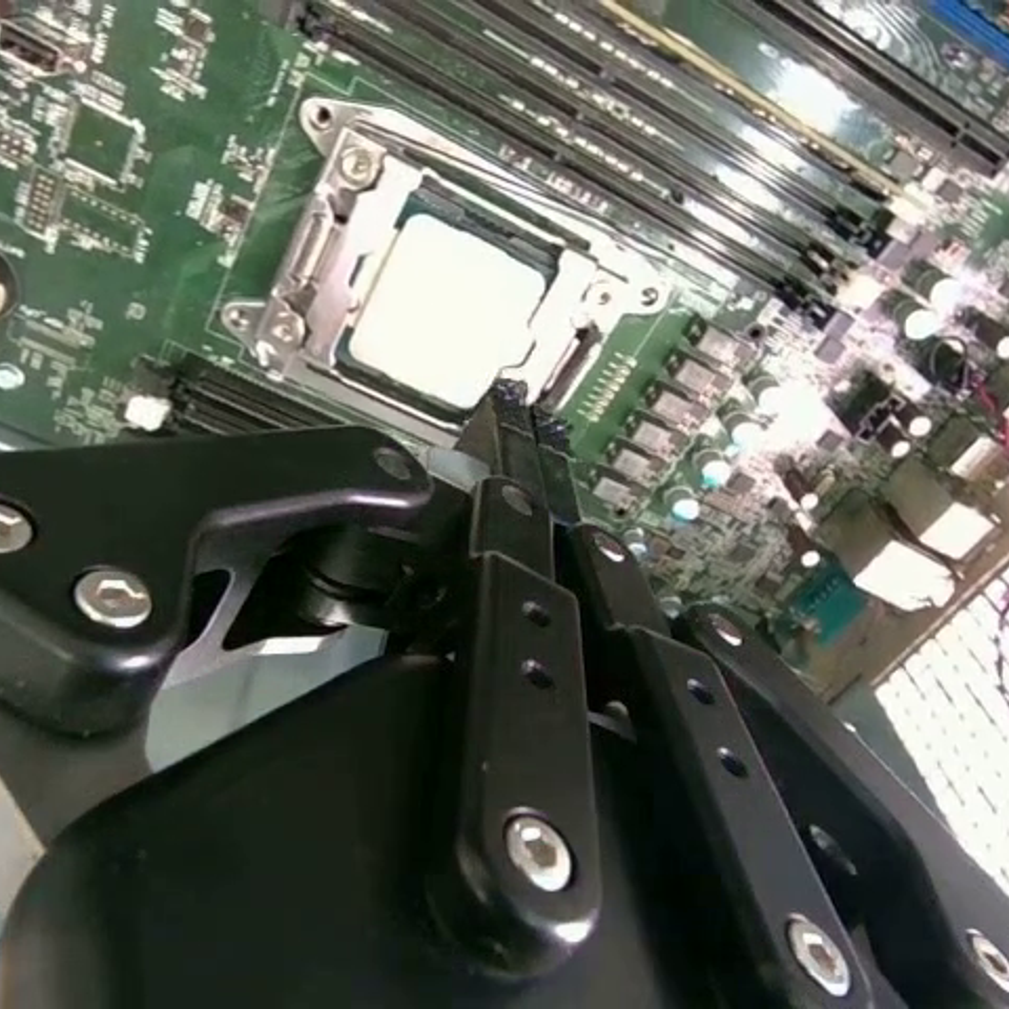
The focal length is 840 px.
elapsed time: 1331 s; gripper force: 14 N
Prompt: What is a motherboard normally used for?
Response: It connects a computer's components so they can work together.

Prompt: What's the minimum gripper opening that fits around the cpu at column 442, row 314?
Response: ~43 mm

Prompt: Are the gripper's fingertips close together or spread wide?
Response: Close together

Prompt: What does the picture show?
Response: A black robotic gripper reaches over a green circuit board toward a square, shiny metal processor in its socket.

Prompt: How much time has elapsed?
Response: The elapsed time is 1331 s.

